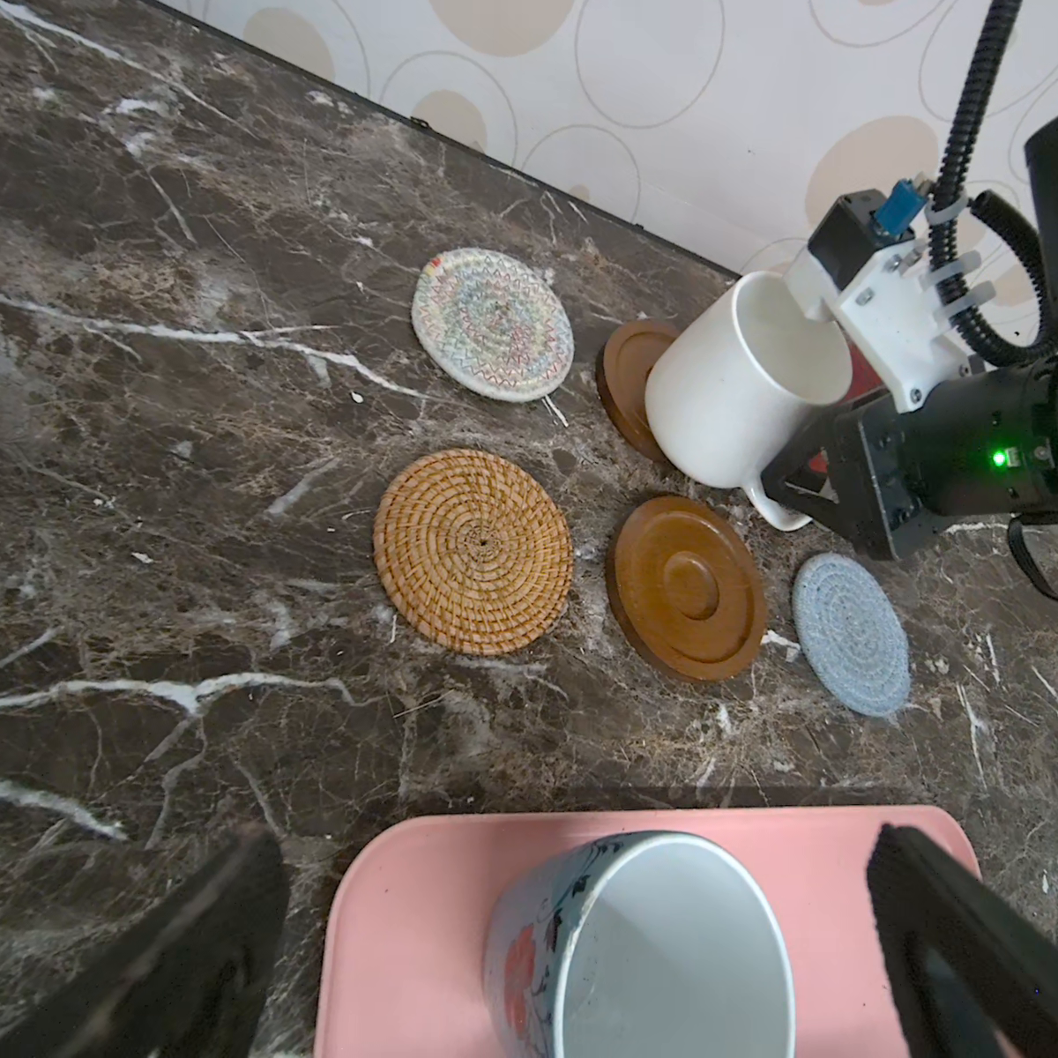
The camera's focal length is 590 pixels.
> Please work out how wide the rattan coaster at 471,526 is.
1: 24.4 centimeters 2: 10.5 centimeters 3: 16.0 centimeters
2
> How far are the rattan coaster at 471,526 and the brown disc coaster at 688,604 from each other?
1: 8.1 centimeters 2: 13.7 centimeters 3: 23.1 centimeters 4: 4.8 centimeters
2
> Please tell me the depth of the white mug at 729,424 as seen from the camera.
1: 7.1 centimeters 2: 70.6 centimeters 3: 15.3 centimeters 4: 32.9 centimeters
4
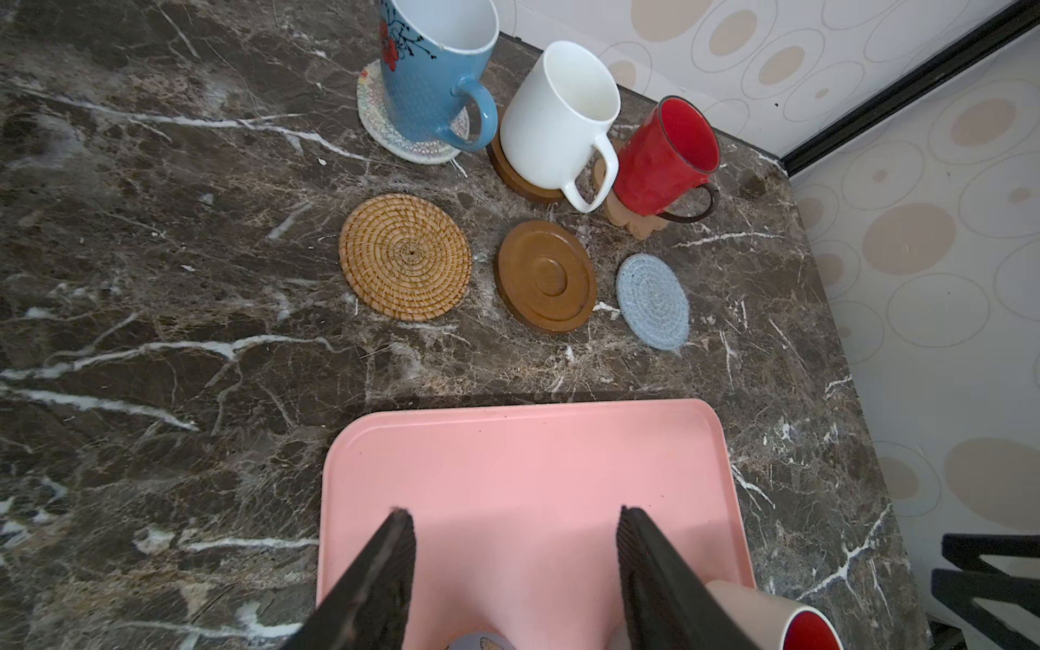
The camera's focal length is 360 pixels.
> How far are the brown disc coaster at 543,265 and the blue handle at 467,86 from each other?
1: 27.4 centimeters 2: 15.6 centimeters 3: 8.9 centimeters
2
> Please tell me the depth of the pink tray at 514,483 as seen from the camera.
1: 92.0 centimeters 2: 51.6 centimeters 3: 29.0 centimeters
3
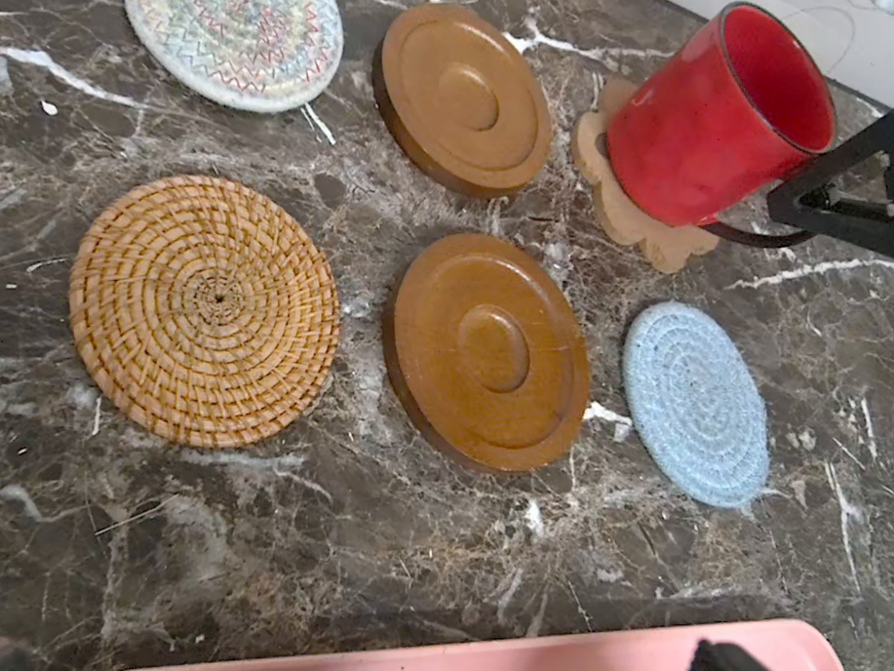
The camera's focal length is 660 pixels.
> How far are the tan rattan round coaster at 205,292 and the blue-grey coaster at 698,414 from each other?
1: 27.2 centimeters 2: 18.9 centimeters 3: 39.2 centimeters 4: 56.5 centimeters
1
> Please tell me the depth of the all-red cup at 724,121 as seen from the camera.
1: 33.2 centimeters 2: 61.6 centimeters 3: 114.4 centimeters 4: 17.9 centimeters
1
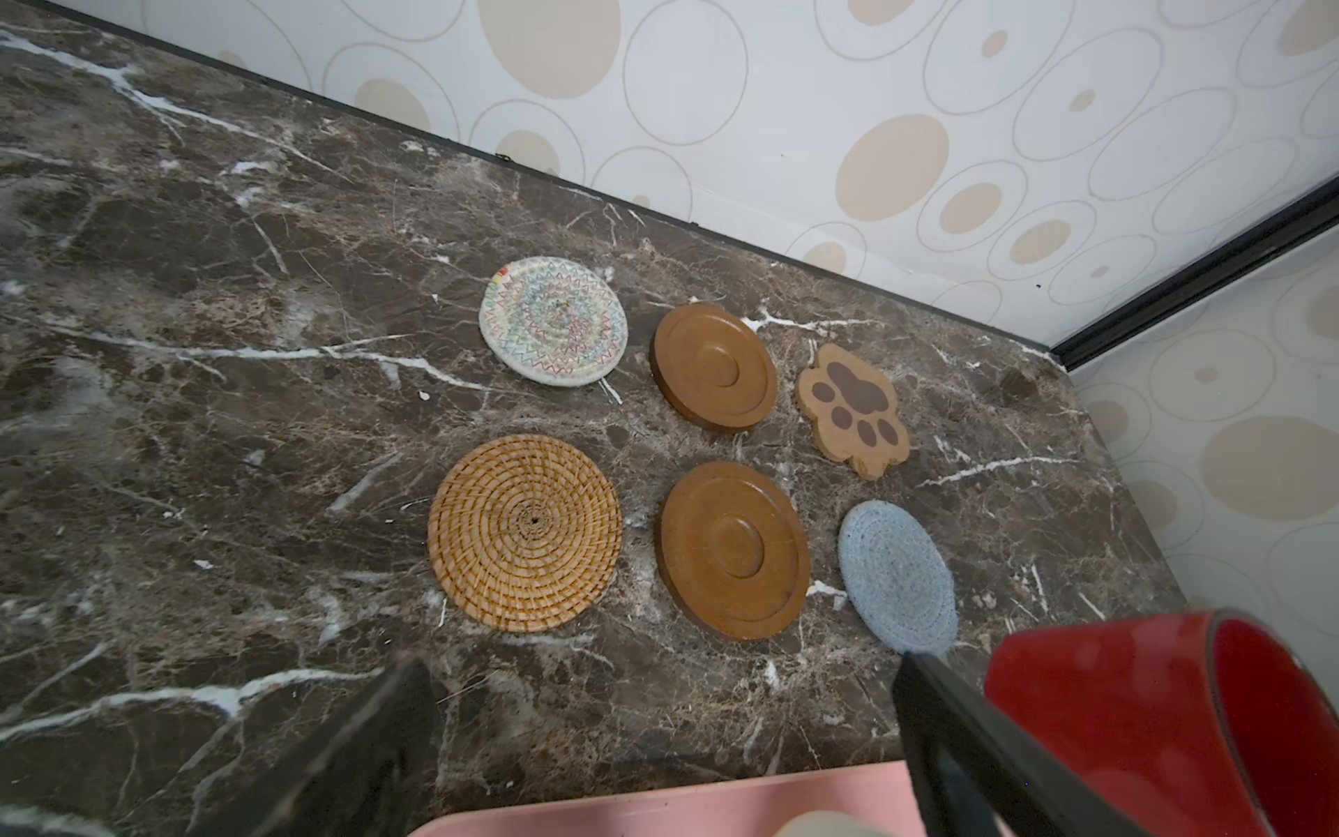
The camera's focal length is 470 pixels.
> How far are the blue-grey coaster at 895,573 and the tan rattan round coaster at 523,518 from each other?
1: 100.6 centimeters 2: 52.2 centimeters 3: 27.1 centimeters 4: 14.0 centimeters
3
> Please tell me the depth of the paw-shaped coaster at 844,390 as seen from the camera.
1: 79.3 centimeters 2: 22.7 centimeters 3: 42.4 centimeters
3
